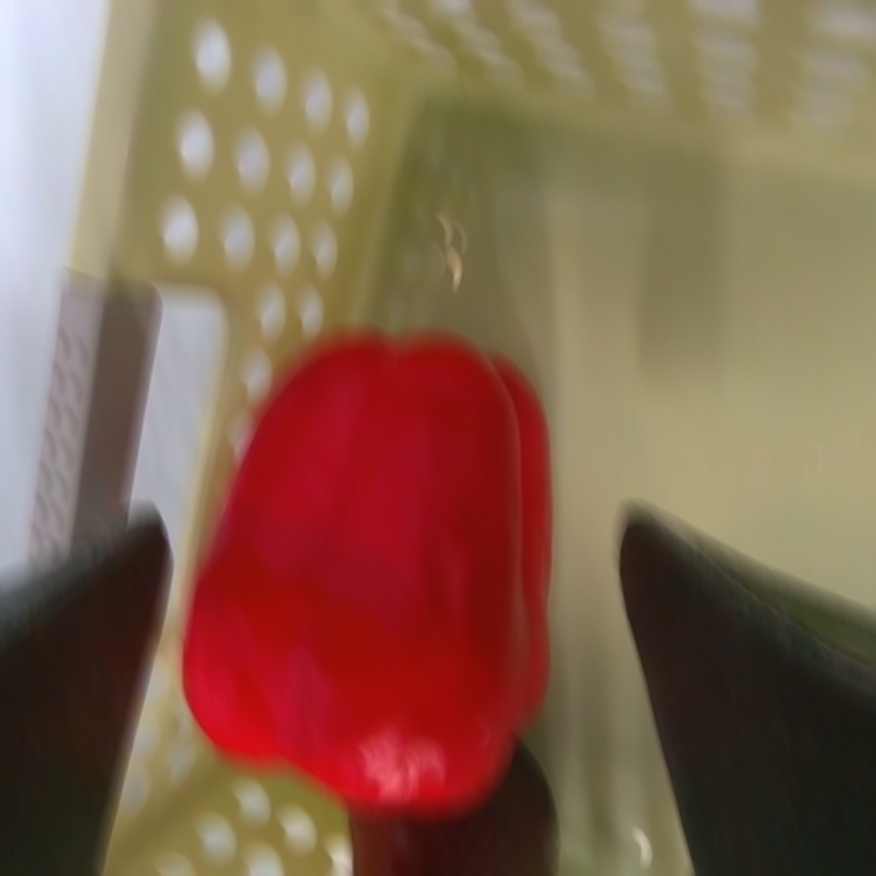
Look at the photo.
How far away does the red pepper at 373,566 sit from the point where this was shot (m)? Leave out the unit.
0.137

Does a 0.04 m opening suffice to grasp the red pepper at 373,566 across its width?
no

